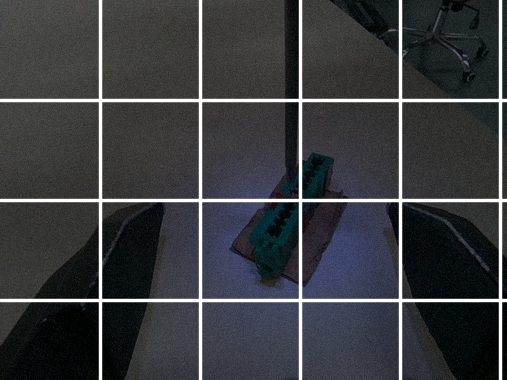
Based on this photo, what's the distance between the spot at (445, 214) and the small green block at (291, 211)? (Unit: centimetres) 4.2 centimeters
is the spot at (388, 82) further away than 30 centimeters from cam No
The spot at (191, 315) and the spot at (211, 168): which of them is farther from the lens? The spot at (211, 168)
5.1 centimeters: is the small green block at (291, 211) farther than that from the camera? Yes
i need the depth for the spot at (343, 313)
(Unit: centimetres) 9.5 centimeters
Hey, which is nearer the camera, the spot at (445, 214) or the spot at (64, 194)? The spot at (445, 214)
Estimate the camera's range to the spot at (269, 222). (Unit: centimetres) 10.1 centimeters
